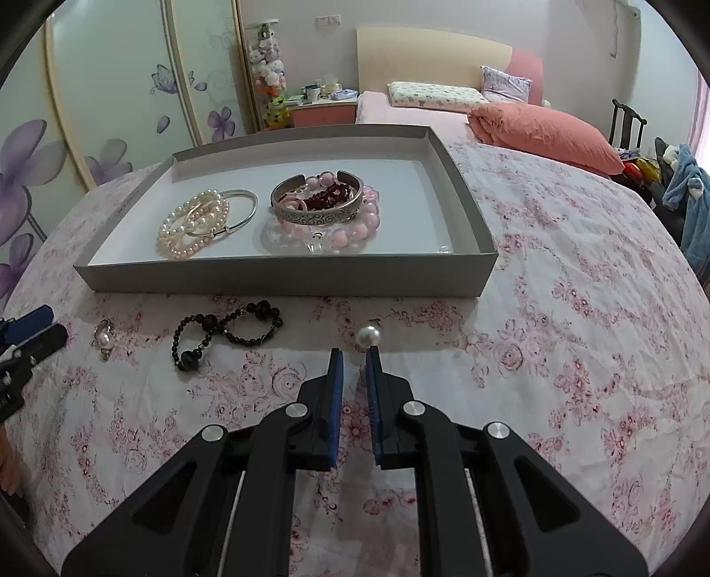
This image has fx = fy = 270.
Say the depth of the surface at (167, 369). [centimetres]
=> It's roughly 12.6 cm from the lens.
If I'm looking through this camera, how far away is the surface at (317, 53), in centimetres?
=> Looks like 146.8 cm.
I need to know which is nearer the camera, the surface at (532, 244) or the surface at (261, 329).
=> the surface at (261, 329)
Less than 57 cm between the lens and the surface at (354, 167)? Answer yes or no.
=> Yes.
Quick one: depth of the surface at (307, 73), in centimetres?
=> Estimated at 159.6 cm.
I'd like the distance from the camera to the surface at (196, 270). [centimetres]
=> Estimated at 13.7 cm.
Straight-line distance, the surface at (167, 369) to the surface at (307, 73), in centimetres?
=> Roughly 225.0 cm in a straight line.
